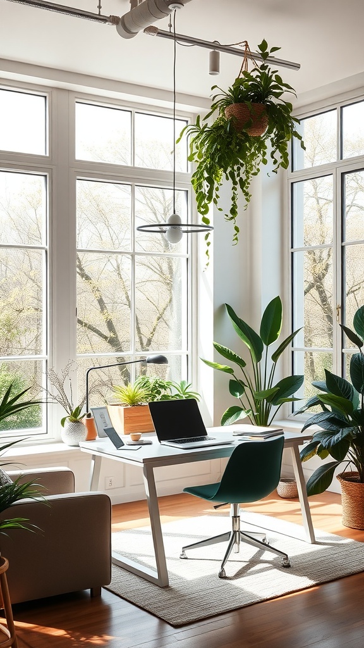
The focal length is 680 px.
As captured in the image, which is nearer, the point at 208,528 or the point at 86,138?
the point at 208,528

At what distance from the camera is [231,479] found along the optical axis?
3625 mm

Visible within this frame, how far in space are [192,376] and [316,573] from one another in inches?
99.5

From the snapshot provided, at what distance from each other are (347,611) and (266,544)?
0.80 m

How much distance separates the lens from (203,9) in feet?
13.2

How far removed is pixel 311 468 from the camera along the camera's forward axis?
5.73m

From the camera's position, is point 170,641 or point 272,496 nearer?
point 170,641

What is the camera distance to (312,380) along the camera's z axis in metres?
5.92

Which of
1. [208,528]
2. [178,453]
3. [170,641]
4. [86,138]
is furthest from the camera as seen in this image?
[86,138]

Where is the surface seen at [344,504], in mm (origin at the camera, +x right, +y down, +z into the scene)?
(1129, 1252, 4734)

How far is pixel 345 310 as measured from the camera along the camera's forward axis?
18.4 ft

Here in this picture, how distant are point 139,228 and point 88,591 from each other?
2051 millimetres

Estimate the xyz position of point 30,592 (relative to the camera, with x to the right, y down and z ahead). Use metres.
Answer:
(-0.73, 1.29, 3.26)

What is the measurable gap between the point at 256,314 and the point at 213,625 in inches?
131

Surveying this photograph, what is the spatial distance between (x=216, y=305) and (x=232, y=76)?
1.87 m

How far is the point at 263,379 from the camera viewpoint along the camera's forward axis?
6031 mm

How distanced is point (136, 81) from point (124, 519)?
11.1 ft

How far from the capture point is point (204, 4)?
3.97m

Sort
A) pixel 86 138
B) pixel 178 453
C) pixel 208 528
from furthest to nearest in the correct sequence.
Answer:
pixel 86 138, pixel 208 528, pixel 178 453

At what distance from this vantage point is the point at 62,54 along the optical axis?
476 cm

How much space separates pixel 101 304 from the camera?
555 cm

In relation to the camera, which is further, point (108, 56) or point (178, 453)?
point (108, 56)

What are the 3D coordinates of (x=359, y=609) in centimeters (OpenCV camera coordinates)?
(86, 139, 330)
